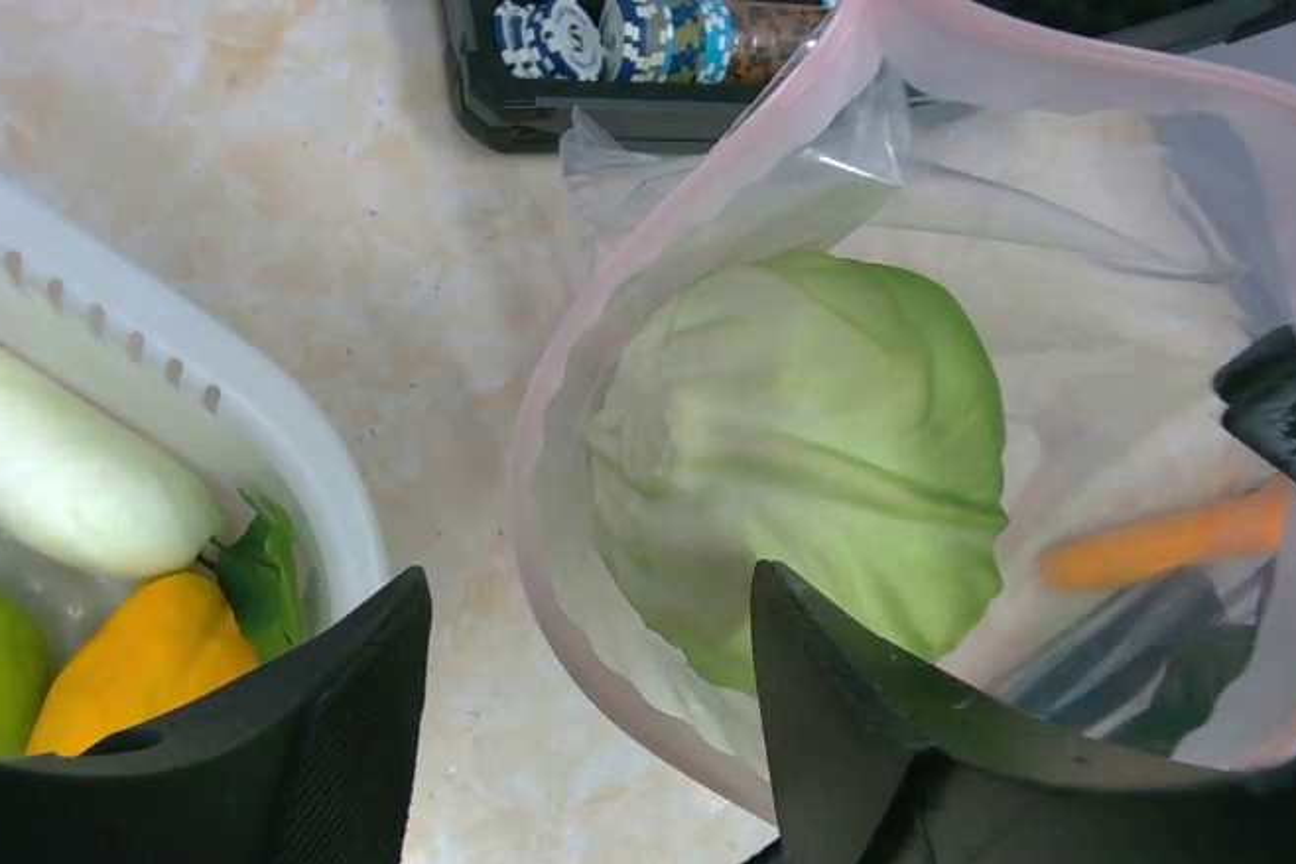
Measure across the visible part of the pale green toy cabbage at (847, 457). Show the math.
Physical size ≈ 8.0 cm
Endpoints: (593, 505), (1004, 429)
Apparent size = √((1004 - 593)² + (505 - 429)²) = 418 px
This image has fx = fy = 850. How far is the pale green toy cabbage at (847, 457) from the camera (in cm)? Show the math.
Distance = focal length × physical size / apparent size = 850 × 8.0 / 418 = 16.3 cm
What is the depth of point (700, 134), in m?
0.43
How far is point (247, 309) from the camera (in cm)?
37.5
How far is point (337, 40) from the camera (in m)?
0.40
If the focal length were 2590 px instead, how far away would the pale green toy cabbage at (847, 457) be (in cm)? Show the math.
Distance = focal length × physical size / apparent size = 2590 × 8.0 / 418 = 49.6 cm
